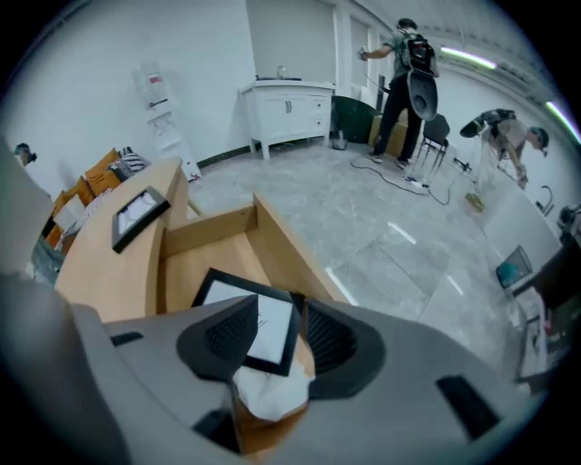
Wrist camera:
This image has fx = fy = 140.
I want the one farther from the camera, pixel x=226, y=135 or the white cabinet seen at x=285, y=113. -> pixel x=226, y=135
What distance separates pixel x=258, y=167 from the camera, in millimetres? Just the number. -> 1259
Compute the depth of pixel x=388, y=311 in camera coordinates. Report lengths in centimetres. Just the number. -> 40.5
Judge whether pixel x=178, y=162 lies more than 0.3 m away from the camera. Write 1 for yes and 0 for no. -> 1
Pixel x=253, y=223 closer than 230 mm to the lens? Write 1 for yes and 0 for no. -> 0
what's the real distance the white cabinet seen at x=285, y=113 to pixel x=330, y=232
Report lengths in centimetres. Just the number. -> 129.7
